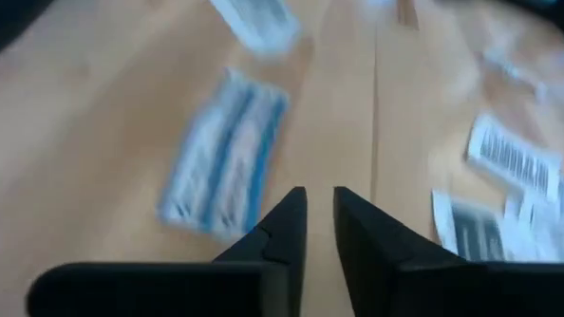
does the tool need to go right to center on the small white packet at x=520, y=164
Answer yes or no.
Yes.
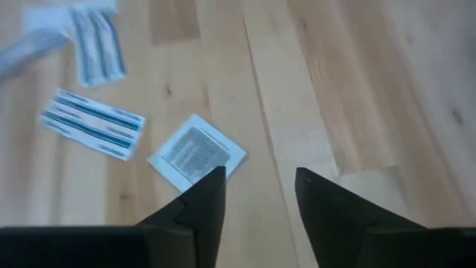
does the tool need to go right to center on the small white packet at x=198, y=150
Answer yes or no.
No.
